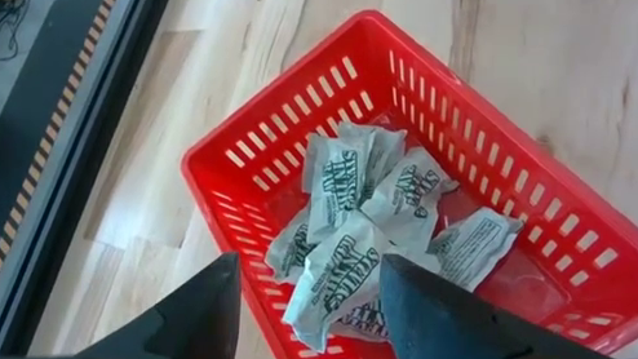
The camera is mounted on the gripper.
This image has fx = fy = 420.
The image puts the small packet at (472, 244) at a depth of 7 inches.
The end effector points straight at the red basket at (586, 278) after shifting 4 inches to the right and 1 inch down.
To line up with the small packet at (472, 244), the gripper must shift right.
